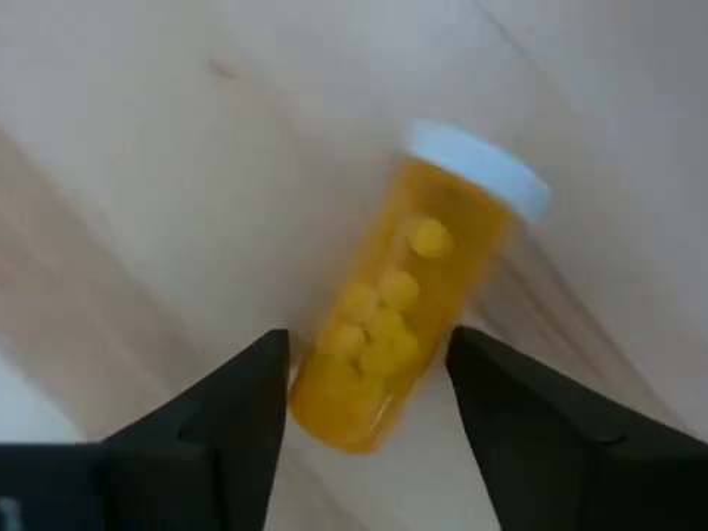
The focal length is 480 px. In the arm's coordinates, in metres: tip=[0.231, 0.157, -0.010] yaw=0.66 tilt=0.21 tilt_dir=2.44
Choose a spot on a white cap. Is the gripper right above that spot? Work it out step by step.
White cap: pixel (443, 145)
Going straight down, the gripper lands at: (375, 350)
Gap right in the image ≈ 0.012 m
Gap up in the image ≈ 0.044 m
Image right, in the arm's axes = (cos(yaw), sin(yaw)) = (cos(0.66), sin(0.66)) = (0.790, 0.613)
Image up, in the arm's axes = (-sin(yaw), cos(yaw)) = (-0.613, 0.790)
Move = gap right × image right + gap up × image up = 0.012 × (0.790, 0.613) + 0.044 × (-0.613, 0.790) = (-0.017, 0.042) m
Target = tip + move = (0.231, 0.157) + (-0.017, 0.042) = (0.214, 0.199) m
Distance to move = √((-0.017)² + 0.042²) = 0.045 m
Lined up (within 0.02 m)? 0.045 ≥ 0.02, so no
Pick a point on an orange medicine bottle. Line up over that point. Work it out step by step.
Orange medicine bottle: pixel (465, 193)
Going straight down, the gripper lands at: (375, 350)
Gap right in the image ≈ 0.015 m
Gap up in the image ≈ 0.035 m
Image right, in the arm's axes = (cos(yaw), sin(yaw)) = (cos(0.66), sin(0.66)) = (0.790, 0.613)
Image up, in the arm's axes = (-sin(yaw), cos(yaw)) = (-0.613, 0.790)
Move = gap right × image right + gap up × image up = 0.015 × (0.790, 0.613) + 0.035 × (-0.613, 0.790) = (-0.010, 0.037) m
Target = tip + move = (0.231, 0.157) + (-0.010, 0.037) = (0.221, 0.194) m
Distance to move = √((-0.010)² + 0.037²) = 0.038 m
Lined up before moving (within 0.02 m)? 0.038 ≥ 0.02, so no
